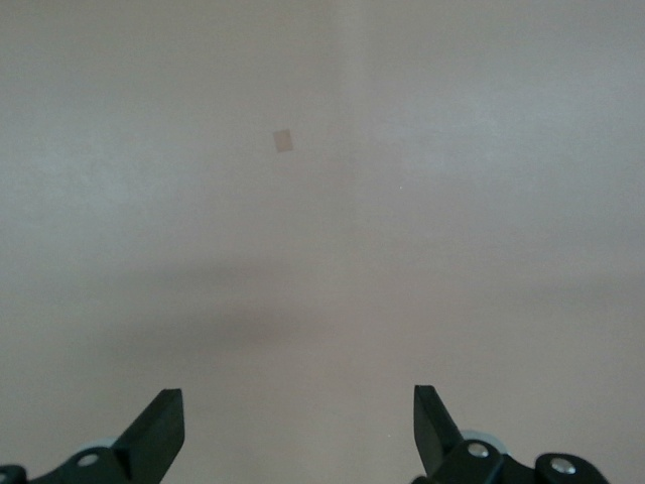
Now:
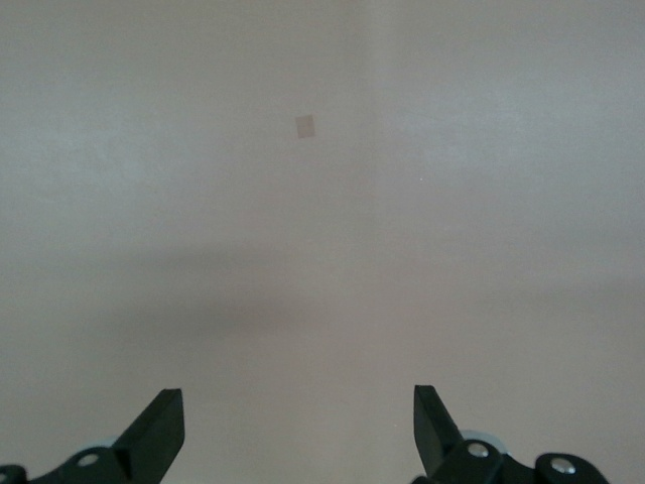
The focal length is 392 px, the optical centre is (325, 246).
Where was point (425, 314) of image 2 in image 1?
[413, 321]
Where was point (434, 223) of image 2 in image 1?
[416, 230]
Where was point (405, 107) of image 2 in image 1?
[381, 117]
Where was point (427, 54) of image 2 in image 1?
[400, 64]
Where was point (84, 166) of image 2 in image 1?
[67, 190]
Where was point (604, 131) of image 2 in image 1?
[579, 131]
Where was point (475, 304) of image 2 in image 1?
[462, 309]
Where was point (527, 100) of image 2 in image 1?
[501, 104]
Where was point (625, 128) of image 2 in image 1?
[600, 127]
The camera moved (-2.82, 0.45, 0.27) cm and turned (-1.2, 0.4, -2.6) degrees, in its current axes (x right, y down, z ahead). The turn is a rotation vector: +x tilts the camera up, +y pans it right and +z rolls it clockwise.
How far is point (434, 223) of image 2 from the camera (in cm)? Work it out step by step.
Same point in image 1: (416, 230)
Lens distortion: small
With the camera's turn undone = (416, 230) rotated by (1.2, -0.4, 2.6) degrees = (414, 226)
Shift in x = 414 - 434 = -20 px
Pixels from centre = 414 - 325 = 89 px
Depth = (focal length × move right - pixels from centre × move ahead) / shift = (392 × (-2.82) - 89 × 0.27) / (-20) = (-1105.44 - 24.03) / (-20) = -1129.47 / (-20) = 56.5 cm
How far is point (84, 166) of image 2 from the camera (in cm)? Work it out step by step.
Same point in image 1: (67, 190)
Lens distortion: small
With the camera's turn undone = (67, 190) rotated by (1.2, -0.4, 2.6) degrees = (65, 169)
Shift in x = 65 - 84 = -19 px
Pixels from centre = 65 - 325 = -260 px
Depth = (focal length × move right - pixels from centre × move ahead) / shift = (392 × (-2.82) - (-260) × 0.27) / (-19) = (-1105.44 - (-70.2)) / (-19) = -1035.24 / (-19) = 54.5 cm
